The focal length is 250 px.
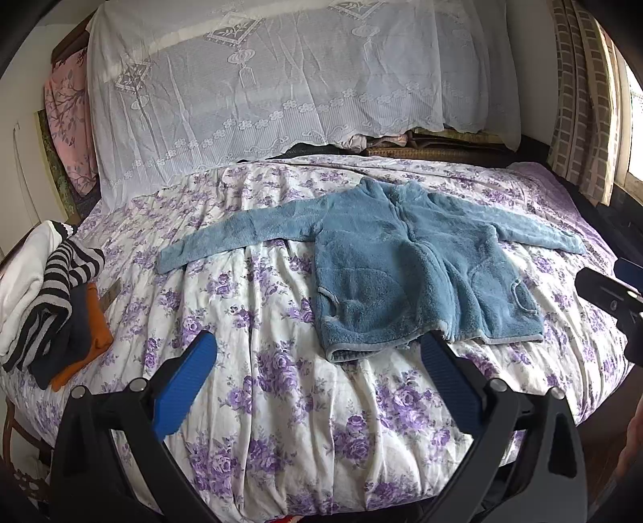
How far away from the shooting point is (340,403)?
20.3 centimetres

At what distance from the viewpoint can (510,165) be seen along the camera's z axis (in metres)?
0.69

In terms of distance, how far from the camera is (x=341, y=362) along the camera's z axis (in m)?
0.25

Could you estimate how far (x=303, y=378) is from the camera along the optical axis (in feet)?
0.77

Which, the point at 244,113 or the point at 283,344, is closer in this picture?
the point at 283,344

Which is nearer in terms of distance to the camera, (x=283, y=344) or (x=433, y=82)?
(x=283, y=344)

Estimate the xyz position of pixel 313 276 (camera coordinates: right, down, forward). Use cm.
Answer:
(-0.6, 1.8, 35.7)

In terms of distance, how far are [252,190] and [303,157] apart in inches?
11.27

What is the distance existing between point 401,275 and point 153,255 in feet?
1.55

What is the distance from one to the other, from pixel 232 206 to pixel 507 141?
1.09 m

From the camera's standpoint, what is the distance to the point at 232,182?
2.274ft

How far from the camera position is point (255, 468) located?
0.527 feet

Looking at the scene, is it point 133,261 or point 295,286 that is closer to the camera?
point 295,286

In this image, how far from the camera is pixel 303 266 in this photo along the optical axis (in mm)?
387

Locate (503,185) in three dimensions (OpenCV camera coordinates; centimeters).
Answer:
(52.4, -22.1, 52.5)

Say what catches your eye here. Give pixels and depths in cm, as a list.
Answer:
- bed [281, 423]: 19.9 cm
- small jacket [402, 278]: 30.1 cm

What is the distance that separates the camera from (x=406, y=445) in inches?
6.48

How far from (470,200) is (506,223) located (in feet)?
0.42
